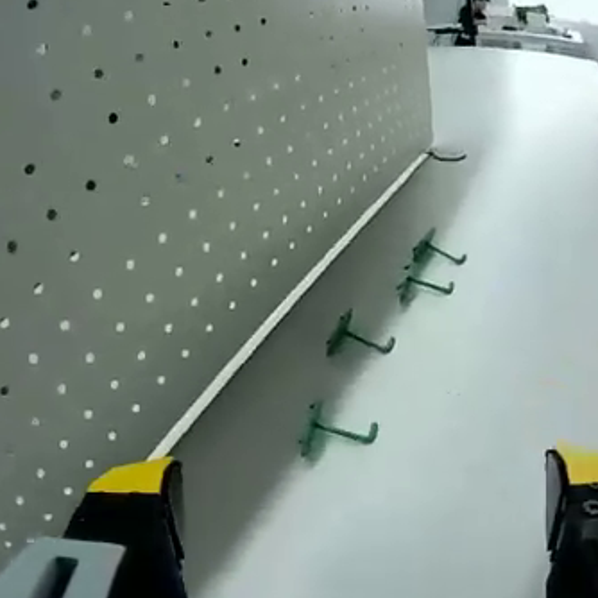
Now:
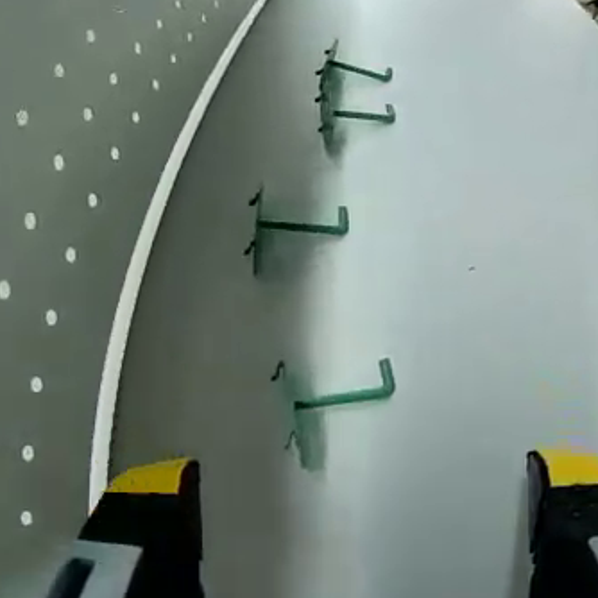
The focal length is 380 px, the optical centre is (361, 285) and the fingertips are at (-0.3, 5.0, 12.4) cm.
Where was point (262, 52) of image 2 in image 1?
[390, 219]
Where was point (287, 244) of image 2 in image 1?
[353, 347]
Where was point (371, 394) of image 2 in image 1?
[359, 437]
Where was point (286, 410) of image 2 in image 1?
[308, 424]
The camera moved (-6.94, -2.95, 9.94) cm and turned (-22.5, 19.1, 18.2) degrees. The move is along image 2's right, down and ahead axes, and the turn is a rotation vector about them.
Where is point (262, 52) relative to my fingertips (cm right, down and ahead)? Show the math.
Same point in image 1: (390, 219)
Lens distortion: too large to triangulate
Depth ~ 24.1 cm
Right of the camera ~ -7.5 cm
Down from the camera ~ -17.6 cm
Offset = (right, down, depth) - fingertips = (-7.5, -17.6, 24.1) - (-0.3, 5.0, 12.4) = (-7.2, -22.6, 11.7) cm
Would the fingertips close on that exact spot? no
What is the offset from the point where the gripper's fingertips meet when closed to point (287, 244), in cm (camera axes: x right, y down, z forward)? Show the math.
Same point in image 1: (353, 347)
Lens distortion: small
With the camera's turn undone = (353, 347) rotated by (22.5, -19.1, -18.2) degrees = (217, 217)
Disparity in x = 217 - 287 = -70 px
Pixels from centre = 217 - 361 = -144 px
Depth = (focal length * move right - pixels from centre * move ahead) / disparity = (380 * (-6.94) - (-144) * 9.94) / (-70) = (-2637.2 - (-1431.36)) / (-70) = -1205.84 / (-70) = 17.2 cm
Right of the camera = (x - centre x) * depth / focal length = (287 - 361) * 17.2 / 380 = -3.3 cm
Down from the camera = (y - centre y) * depth / focal length = (244 - 285) * 17.2 / 380 = -1.9 cm
Offset = (right, down, depth) - fingertips = (-3.3, -1.9, 17.2) - (-0.3, 5.0, 12.4) = (-3.0, -6.9, 4.8) cm
Would the fingertips close on that exact spot? no
